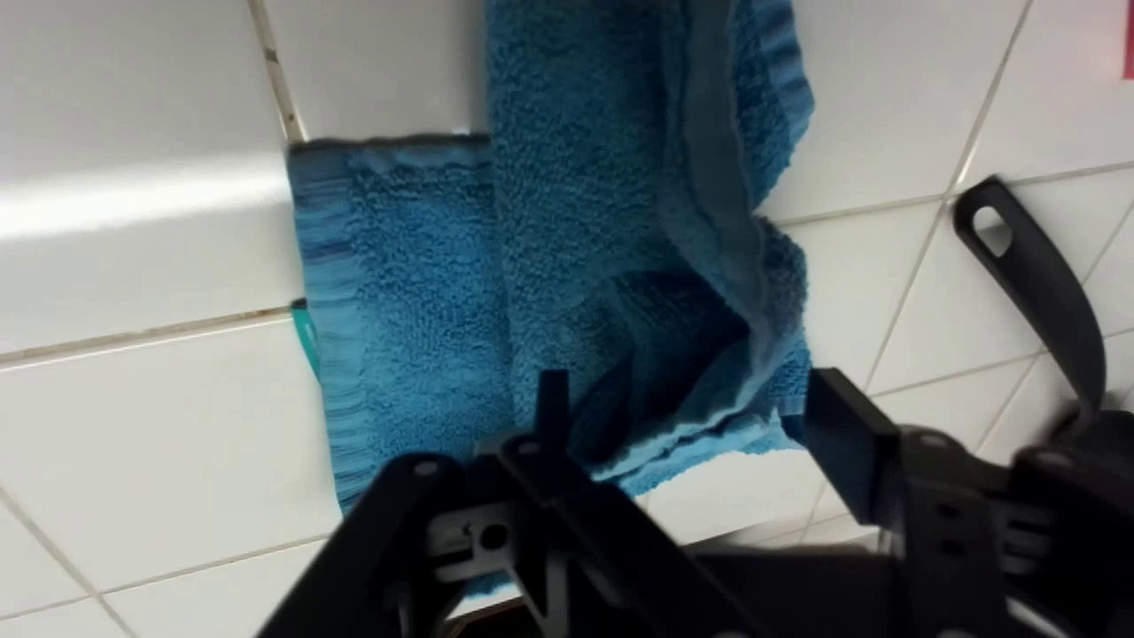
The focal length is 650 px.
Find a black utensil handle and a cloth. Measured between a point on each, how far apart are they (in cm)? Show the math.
Black utensil handle: pixel (1040, 288), depth ~ 26.1 cm
Cloth: pixel (412, 309), depth ~ 19.5 cm
Gap in the image plane ~ 23.6 cm
Depth gap = 26.1 - 19.5 = 6.6 cm
Total distance = sqrt(gap in the image plane**2 + depth gap**2) = sqrt(23.6**2 + 6.6**2) = 24.5 cm
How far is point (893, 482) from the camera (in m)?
0.111
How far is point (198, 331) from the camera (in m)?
0.187
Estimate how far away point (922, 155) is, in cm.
22.6
